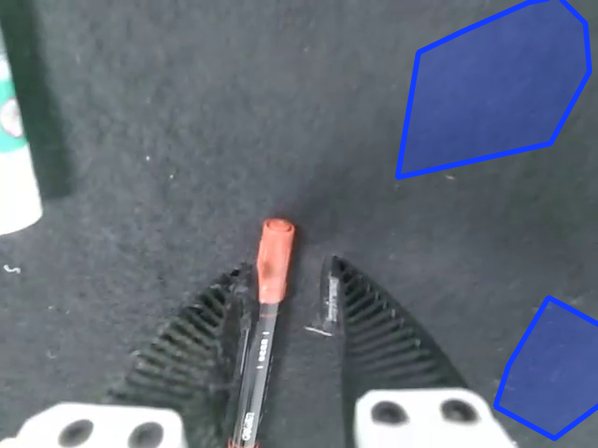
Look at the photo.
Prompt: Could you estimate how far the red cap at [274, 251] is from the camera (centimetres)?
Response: 12.5

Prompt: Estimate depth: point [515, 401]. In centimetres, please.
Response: 15.8

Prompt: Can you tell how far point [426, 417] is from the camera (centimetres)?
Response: 7.4

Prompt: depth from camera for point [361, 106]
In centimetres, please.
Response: 11.2

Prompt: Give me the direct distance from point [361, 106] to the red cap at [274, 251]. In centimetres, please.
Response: 4.8

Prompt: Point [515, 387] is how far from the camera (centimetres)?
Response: 15.5

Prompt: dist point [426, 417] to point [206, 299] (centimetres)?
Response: 6.2

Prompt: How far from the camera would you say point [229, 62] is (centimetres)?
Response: 10.8

